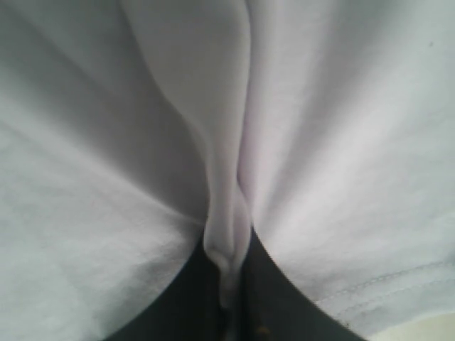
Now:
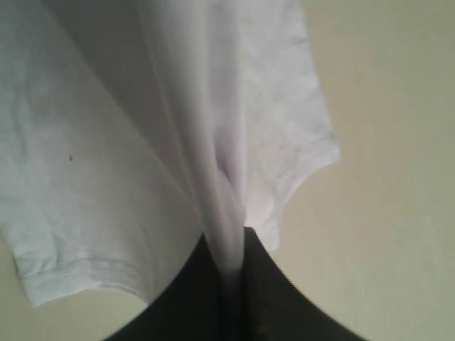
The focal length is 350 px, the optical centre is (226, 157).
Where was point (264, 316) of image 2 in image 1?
on the gripper
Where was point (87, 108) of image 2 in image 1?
[124, 71]
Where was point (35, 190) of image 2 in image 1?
[22, 223]
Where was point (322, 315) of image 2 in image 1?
on the gripper
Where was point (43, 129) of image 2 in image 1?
[32, 109]
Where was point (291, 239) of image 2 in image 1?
out of view
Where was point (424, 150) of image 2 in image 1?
out of view
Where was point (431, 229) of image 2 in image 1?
out of view
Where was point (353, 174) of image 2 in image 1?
out of view
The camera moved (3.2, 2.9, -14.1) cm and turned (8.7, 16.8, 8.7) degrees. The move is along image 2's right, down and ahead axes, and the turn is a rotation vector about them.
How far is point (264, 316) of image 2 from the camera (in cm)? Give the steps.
In image 1: it moves with the camera, so can't triangulate
Estimated depth ≈ 6.8 cm
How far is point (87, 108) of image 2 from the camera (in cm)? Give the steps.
In image 1: (124, 71)
Lens distortion: small
Without the rotation = (124, 71) rotated by (-8.7, -16.8, -8.7) degrees = (-7, 144)
Parallax in x = -7 - 87 = -94 px
Pixels from centre = -7 - 226 = -233 px
Depth = (focal length · move right - pixels from centre · move ahead) / parallax = (350 · 3.2 - (-233) · (-14.1)) / (-94) = (1120 - 3285.3) / (-94) = -2165.3 / (-94) = 23.0 cm
